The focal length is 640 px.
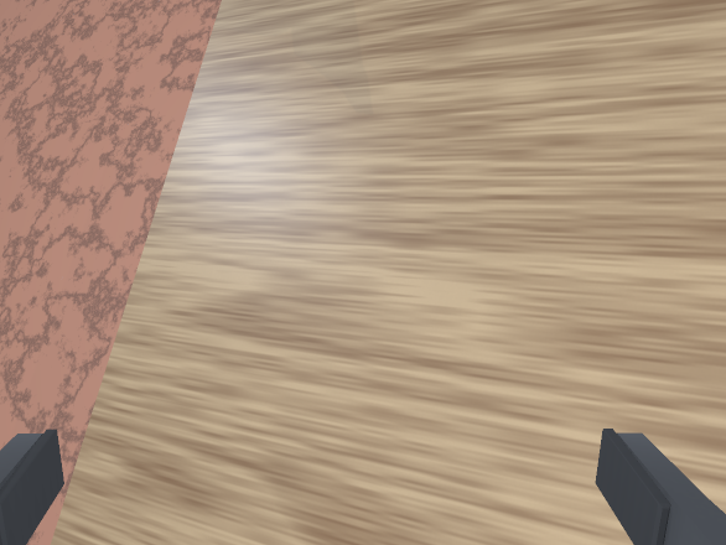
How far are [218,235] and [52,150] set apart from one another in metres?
1.432

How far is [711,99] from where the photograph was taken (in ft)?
0.762

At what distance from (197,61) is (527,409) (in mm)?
1367

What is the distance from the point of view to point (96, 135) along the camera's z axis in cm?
147.6

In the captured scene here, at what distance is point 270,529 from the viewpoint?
248 millimetres

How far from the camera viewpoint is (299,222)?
29.0 centimetres

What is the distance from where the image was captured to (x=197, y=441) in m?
0.274

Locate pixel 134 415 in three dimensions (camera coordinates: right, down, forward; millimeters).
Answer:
(-106, 66, 293)

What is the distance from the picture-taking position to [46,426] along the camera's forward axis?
4.055ft

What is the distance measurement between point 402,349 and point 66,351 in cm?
121.1

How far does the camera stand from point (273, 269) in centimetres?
28.8

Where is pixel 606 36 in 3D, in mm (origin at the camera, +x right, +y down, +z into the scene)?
(97, -95, 257)

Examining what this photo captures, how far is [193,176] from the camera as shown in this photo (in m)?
0.328

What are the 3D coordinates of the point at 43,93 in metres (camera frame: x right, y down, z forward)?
(-0.840, -0.471, 1.628)

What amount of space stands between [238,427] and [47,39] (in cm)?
180.7

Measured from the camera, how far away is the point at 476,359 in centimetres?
23.6
